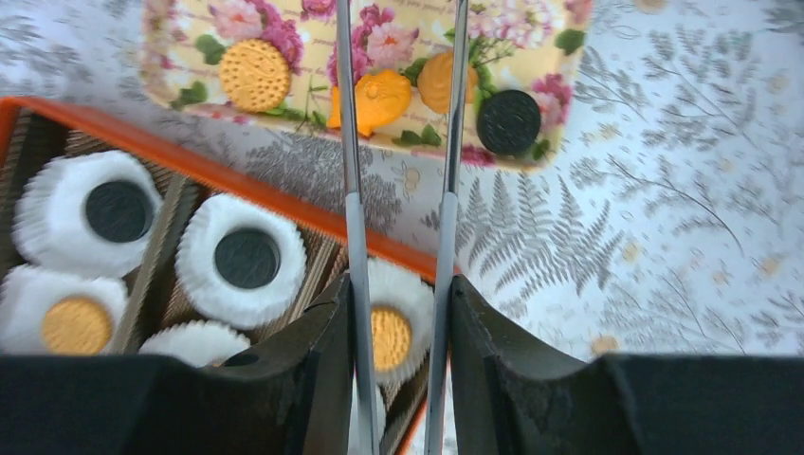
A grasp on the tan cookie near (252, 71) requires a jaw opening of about 4.8cm.
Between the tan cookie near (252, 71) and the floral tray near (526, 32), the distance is 19.4cm.
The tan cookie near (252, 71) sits 28.0cm from the camera.
